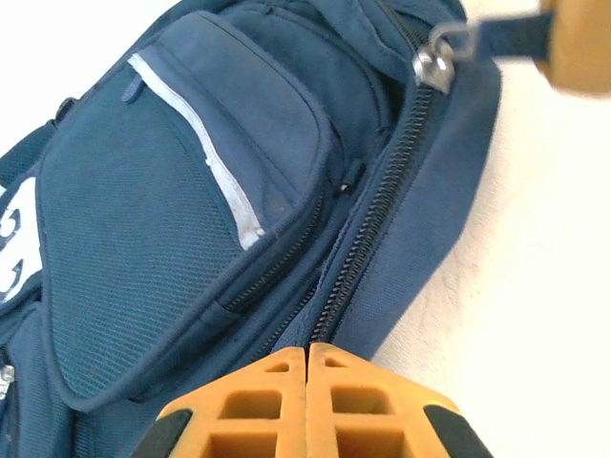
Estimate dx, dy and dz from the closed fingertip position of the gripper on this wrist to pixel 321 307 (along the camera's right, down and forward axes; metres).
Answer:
(0.005, -0.012, 0.008)

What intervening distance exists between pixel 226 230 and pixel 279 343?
4.7cm

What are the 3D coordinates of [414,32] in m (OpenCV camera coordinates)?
(0.038, -0.064, 0.122)

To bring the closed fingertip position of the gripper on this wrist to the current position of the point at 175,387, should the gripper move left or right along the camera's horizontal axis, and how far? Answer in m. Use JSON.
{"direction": "left", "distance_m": 0.050}

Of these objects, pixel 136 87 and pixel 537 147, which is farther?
pixel 136 87

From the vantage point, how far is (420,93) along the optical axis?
10.6 centimetres

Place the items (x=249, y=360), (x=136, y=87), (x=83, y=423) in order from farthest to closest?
(x=136, y=87)
(x=83, y=423)
(x=249, y=360)

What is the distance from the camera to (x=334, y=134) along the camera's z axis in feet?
0.464

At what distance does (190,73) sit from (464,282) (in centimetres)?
17.0

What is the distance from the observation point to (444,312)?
0.165 m

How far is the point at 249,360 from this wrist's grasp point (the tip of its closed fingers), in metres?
0.043

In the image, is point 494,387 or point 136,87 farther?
point 136,87

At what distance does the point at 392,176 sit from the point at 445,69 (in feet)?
0.104

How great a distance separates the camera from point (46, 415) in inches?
6.49

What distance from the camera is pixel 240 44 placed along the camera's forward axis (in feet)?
0.588

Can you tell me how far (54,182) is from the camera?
0.230m

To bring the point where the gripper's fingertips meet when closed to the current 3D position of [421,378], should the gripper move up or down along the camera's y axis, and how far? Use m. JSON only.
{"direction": "down", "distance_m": 0.031}

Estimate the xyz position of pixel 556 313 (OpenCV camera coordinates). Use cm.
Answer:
(10.0, 3.4, 14.5)

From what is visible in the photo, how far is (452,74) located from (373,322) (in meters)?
0.077

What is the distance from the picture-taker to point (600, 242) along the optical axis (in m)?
0.148

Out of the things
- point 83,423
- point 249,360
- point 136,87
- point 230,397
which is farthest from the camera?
point 136,87

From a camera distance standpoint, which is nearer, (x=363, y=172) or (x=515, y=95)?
(x=363, y=172)

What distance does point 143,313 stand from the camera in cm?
14.7

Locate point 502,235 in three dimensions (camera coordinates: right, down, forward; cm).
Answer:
(9.1, 0.4, 16.7)

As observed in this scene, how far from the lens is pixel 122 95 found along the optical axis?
0.760 ft

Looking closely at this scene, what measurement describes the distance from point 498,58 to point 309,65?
0.317 ft

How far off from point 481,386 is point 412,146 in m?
0.103
